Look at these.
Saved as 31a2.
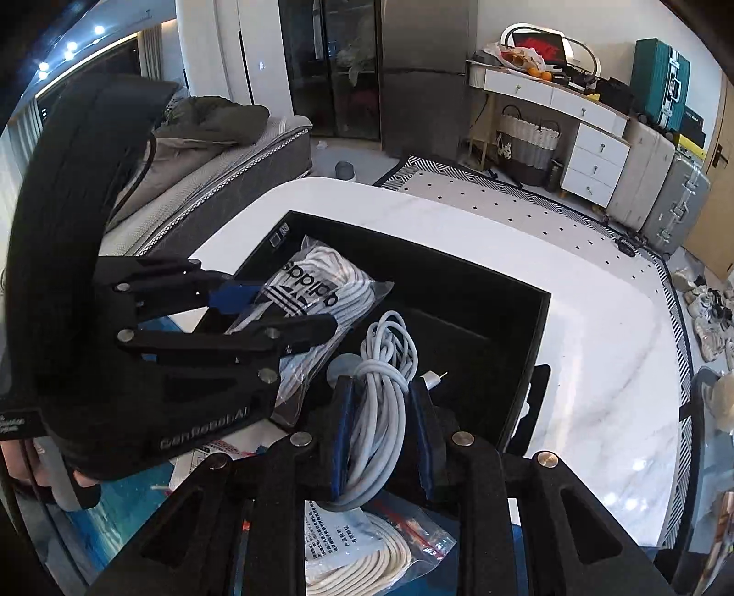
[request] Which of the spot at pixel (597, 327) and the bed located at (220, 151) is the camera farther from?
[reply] bed located at (220, 151)
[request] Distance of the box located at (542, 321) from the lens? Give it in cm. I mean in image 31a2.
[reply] 14
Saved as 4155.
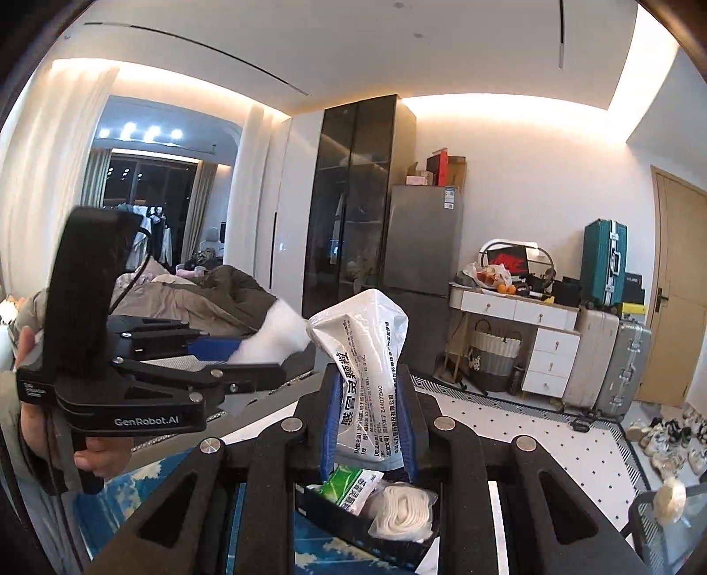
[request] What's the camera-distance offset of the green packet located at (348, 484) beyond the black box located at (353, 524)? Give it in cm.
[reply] 5
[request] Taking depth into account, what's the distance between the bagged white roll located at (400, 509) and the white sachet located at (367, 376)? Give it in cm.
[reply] 20
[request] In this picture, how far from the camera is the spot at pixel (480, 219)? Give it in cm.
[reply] 204
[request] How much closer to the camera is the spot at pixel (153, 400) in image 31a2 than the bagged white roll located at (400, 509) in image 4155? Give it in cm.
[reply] 16
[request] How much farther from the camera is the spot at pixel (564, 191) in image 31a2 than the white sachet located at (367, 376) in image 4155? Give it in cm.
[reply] 125
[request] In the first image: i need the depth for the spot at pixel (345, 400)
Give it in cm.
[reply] 10
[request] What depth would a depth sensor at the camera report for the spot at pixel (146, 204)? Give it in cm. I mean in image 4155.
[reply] 291
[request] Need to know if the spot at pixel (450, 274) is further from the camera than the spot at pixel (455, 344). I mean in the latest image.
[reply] No.
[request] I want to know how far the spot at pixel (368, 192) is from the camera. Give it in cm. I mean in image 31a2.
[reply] 33
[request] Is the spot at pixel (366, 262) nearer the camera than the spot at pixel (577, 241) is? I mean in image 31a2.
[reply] Yes.
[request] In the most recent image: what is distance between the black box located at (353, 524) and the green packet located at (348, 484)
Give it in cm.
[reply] 6
